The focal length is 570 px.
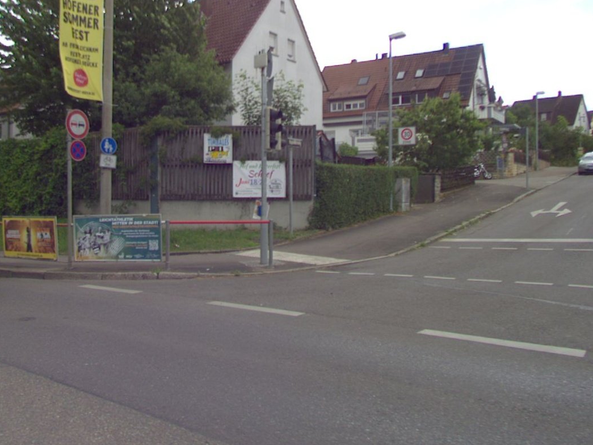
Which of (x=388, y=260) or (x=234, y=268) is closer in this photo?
(x=234, y=268)

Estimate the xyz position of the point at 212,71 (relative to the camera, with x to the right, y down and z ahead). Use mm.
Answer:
(-2954, -5171, 19524)

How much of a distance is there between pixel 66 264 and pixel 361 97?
148 ft

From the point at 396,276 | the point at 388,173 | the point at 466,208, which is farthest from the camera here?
the point at 466,208

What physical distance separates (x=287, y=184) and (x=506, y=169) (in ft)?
91.0

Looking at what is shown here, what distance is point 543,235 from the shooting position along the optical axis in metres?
14.6

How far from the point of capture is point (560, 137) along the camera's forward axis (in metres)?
70.1

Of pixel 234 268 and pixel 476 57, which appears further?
pixel 476 57

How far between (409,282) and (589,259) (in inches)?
142

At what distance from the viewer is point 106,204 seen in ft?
54.1

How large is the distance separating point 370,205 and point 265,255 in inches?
295

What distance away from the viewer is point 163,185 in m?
15.6

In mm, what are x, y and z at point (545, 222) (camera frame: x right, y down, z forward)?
(6794, -30, 17036)

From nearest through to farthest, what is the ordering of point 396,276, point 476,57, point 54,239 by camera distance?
point 396,276, point 54,239, point 476,57

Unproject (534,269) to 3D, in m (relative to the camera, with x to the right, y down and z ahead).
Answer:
(3.87, 0.72, 10.18)

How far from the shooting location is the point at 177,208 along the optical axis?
1574 cm

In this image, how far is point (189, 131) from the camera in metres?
15.6

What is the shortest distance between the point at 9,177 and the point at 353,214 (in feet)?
38.9

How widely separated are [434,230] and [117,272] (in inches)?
365

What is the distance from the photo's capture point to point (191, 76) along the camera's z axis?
19.2m

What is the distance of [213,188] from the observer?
1578cm

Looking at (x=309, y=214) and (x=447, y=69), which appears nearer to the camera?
(x=309, y=214)

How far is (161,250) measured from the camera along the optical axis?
10.7m
